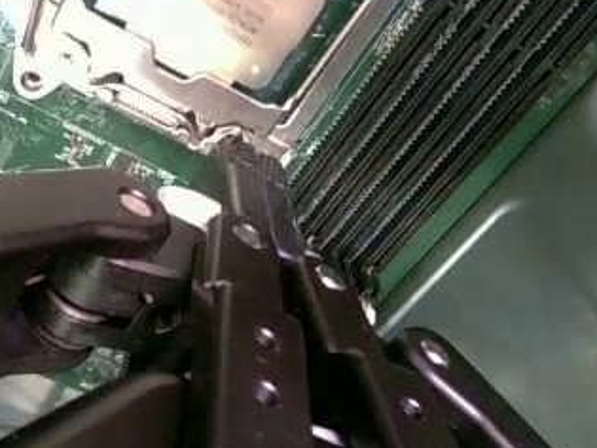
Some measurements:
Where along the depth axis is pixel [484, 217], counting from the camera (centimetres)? 20.9 cm, roughly.
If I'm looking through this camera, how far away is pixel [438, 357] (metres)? Approximately 0.124 m.
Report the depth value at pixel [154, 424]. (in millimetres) Maybe 80 mm.
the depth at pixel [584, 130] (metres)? Depth: 0.194 m.
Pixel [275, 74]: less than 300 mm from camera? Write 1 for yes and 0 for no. 1
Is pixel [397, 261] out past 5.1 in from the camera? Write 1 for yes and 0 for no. 1
